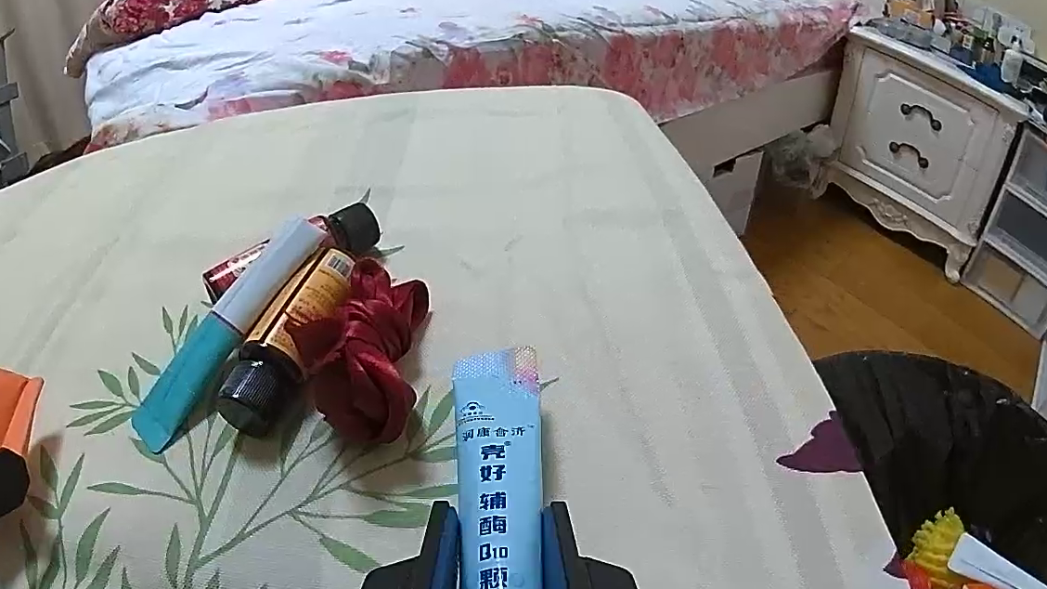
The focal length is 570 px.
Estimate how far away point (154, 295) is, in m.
0.216
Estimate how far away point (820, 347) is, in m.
1.054
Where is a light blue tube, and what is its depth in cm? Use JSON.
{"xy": [497, 389], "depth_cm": 14.5}
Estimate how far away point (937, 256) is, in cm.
127.8
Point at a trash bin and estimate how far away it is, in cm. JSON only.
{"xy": [940, 436], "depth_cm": 26.8}
